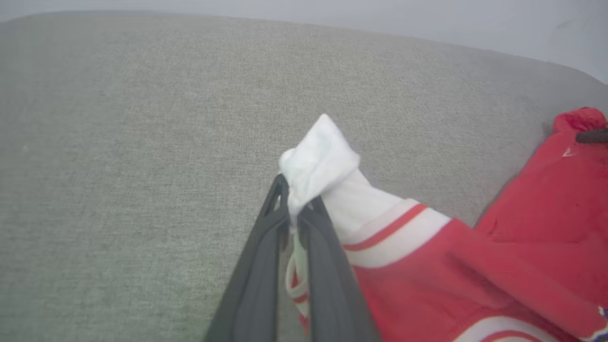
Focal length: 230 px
| the spot at pixel (71, 165) depth estimate | 161 mm |
| the spot at pixel (99, 42) depth value | 251 mm |
| spatial distance the spot at pixel (561, 69) to the spot at pixel (274, 213) | 577 mm |
| depth reading for the spot at pixel (85, 218) | 143 mm |
